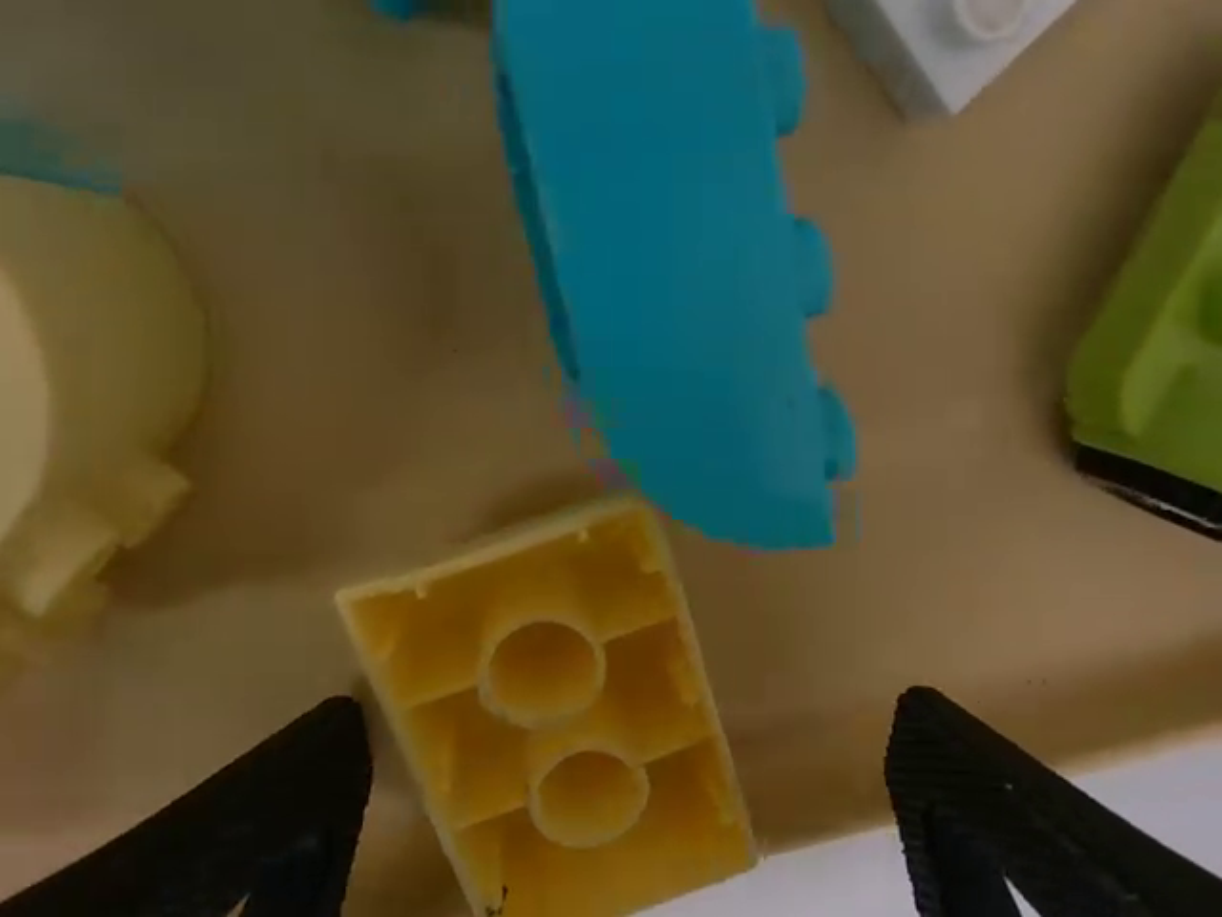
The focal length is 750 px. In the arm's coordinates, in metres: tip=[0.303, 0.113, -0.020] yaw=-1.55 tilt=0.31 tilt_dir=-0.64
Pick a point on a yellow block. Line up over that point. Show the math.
Yellow block: pixel (545, 696)
Going straight down, the gripper lands at: (631, 736)
Gap right in the image ~ -0.012 m
Gap up in the image ~ 0.012 m
Image right, in the arm's axes = (cos(yaw), sin(yaw)) = (cos(-1.55), sin(-1.55)) = (0.021, -1.000)
Image up, in the arm's axes = (-sin(yaw), cos(yaw)) = (1.000, 0.021)
Move = gap right * image right + gap up * image up = -0.012 * (0.021, -1.000) + 0.012 * (1.000, 0.021) = (0.012, 0.012) m
Goal = tip + move = (0.303, 0.113) + (0.012, 0.012) = (0.315, 0.125) m
Length of the move = sqrt(0.012**2 + 0.012**2) = 0.017 m
Lined up before moving (within 0.02 m)? 0.017 < 0.02, so yes
